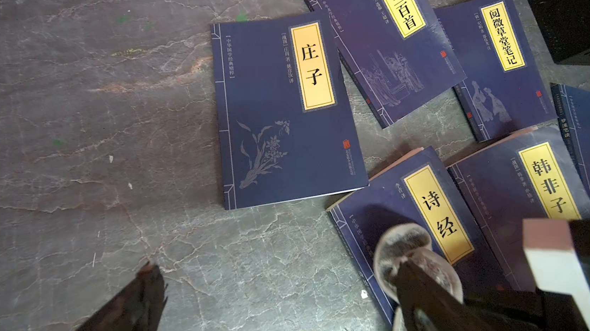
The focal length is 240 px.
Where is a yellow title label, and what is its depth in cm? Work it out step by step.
Location: (423, 187)
Opposite edges: (426, 222), (452, 208)
Size in the image = sqrt((452 - 426)^2 + (222 - 208)^2) = 30 px
Actual size ≈ 3.2 cm
Depth = focal length * actual size / size in the image = 240 * 3.2 / 30 = 25.6 cm
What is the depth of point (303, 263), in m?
0.22
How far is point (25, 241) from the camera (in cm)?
18.4
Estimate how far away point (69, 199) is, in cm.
19.8
